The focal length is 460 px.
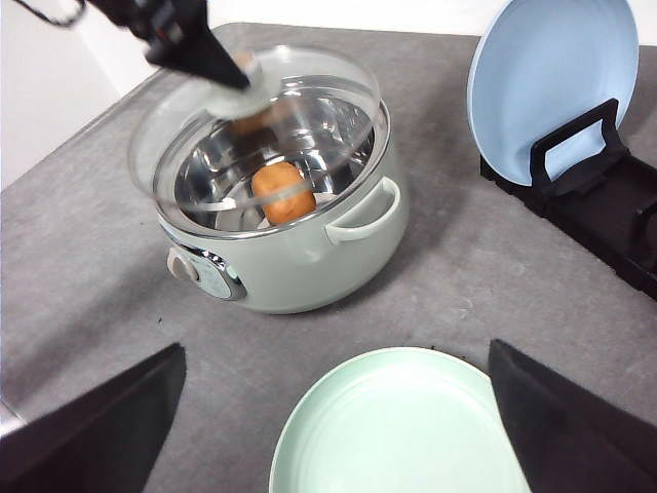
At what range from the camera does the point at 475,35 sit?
2.449ft

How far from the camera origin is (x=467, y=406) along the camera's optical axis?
37.0 centimetres

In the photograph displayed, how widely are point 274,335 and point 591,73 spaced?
423mm

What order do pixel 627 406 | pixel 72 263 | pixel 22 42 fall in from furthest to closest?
pixel 22 42 → pixel 72 263 → pixel 627 406

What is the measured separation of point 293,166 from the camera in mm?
494

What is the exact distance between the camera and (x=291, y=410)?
41.5 cm

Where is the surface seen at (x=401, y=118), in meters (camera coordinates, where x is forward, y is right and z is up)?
(0.652, 0.090, 0.178)

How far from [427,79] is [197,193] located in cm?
40.0

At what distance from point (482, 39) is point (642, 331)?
0.284 meters

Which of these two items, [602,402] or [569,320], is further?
[569,320]

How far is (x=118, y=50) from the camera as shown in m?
1.367

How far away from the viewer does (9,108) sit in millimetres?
1307

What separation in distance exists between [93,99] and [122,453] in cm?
165.7

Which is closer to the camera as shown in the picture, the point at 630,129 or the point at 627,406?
the point at 627,406

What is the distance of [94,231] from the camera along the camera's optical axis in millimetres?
652

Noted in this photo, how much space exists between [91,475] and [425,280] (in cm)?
40.8

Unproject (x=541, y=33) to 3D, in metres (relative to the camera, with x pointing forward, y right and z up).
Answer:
(0.450, 0.197, 0.204)

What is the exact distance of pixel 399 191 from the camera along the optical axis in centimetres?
39.2

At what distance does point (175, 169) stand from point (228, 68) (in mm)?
120

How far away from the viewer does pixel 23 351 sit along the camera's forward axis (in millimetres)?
538

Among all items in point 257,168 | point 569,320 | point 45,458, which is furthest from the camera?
point 257,168

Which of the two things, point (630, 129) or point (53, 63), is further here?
point (53, 63)

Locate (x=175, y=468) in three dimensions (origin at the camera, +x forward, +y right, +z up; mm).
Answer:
(406, -141, -195)
